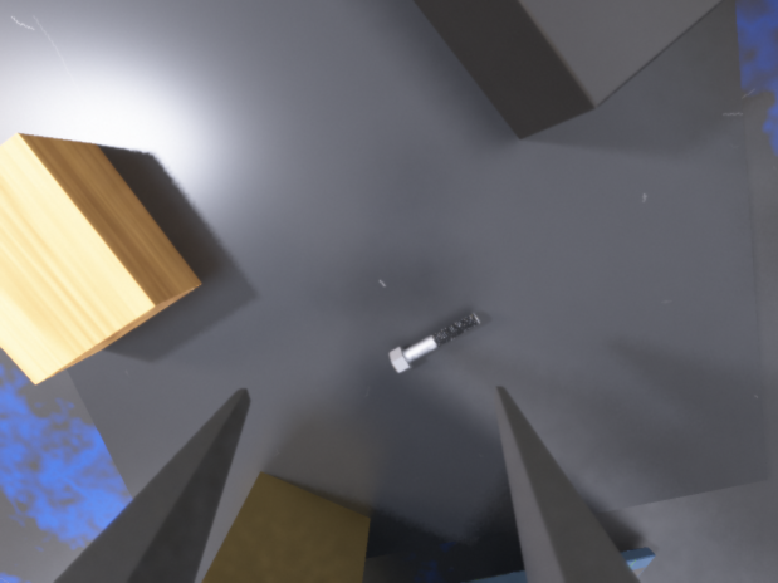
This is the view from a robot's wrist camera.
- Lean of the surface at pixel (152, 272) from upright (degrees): 0°
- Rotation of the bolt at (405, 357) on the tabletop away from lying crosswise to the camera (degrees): 32°
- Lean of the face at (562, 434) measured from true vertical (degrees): 90°
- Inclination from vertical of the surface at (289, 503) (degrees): 0°
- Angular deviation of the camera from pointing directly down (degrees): 16°
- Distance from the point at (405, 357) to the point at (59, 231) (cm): 13 centimetres
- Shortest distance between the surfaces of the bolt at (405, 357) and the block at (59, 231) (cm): 8 centimetres
